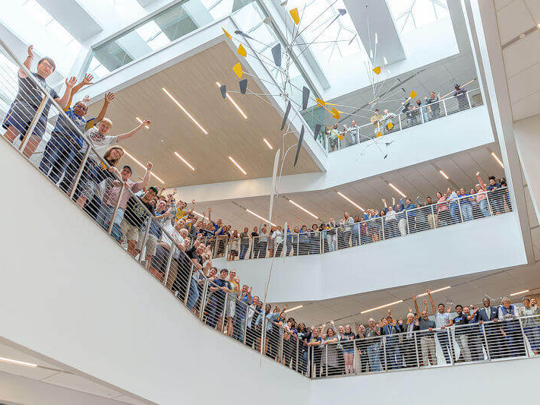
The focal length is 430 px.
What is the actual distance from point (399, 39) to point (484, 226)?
265 inches

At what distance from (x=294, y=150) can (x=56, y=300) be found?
960 centimetres

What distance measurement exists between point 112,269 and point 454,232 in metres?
8.50

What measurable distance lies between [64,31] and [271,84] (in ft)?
25.9

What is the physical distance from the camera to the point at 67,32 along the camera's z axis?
1345 centimetres

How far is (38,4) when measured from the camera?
14588mm

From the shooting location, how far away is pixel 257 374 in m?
7.82

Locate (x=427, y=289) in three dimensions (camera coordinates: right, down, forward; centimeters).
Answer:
(411, 227, 1118)

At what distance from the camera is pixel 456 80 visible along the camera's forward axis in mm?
14387

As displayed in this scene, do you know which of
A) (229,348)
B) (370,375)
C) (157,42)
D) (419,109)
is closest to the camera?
(229,348)

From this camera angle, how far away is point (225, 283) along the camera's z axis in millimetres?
7733

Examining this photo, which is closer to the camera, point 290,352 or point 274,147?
point 290,352

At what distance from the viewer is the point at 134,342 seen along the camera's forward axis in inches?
207

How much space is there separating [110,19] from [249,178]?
6.27 meters

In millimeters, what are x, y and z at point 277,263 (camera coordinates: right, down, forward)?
(229, 1802, 12889)

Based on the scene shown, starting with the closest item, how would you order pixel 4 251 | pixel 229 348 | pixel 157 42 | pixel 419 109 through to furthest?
pixel 4 251, pixel 229 348, pixel 157 42, pixel 419 109

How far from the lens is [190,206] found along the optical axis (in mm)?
14827

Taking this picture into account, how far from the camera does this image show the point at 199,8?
10.6 metres

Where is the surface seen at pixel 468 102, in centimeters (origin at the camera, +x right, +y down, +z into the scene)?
(548, -276, 1181)

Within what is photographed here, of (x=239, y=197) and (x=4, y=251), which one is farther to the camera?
(x=239, y=197)

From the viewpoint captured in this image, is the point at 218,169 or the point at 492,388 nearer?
the point at 492,388

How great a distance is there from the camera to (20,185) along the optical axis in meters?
3.91

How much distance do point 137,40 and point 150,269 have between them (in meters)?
7.61
